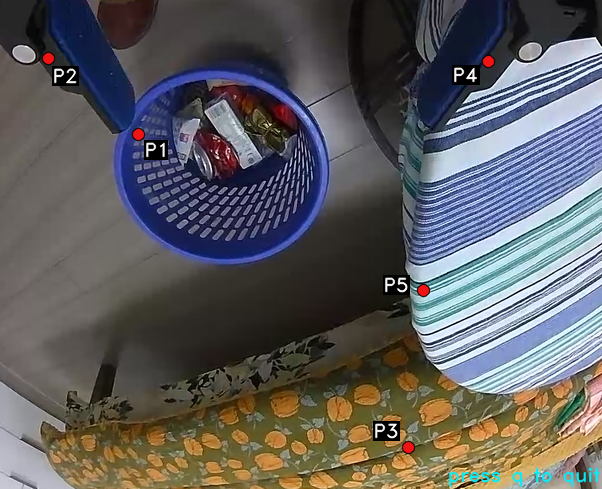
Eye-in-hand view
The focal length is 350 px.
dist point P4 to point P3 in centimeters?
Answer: 57.3 cm
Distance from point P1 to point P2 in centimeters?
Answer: 35.8 cm
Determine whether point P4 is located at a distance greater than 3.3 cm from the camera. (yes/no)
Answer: Yes
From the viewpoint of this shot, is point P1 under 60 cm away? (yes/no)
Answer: Yes
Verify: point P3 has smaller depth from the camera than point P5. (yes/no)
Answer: No
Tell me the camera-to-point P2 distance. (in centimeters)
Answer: 6.0 cm
